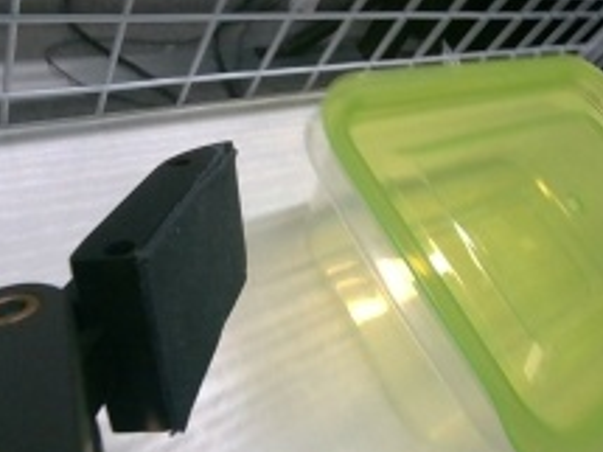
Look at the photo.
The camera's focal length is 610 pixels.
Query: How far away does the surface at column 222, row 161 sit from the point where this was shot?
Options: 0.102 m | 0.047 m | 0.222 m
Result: 0.102 m
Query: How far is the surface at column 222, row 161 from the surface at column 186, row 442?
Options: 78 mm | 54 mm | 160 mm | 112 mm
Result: 78 mm
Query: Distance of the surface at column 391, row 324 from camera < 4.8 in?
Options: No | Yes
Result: No
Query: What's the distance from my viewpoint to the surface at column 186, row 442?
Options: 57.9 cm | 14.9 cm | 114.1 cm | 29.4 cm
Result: 14.9 cm
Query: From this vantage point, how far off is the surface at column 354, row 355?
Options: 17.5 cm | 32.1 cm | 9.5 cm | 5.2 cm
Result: 17.5 cm
